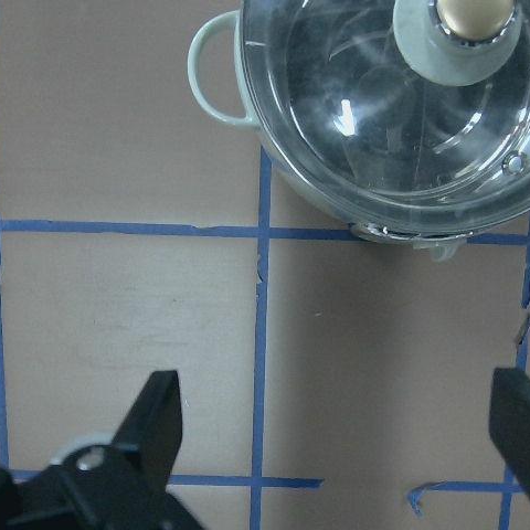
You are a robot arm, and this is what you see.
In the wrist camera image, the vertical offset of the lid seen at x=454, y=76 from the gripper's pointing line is 11 centimetres up.
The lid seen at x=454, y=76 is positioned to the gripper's right.
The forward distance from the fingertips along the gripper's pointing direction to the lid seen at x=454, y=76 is 14 centimetres.
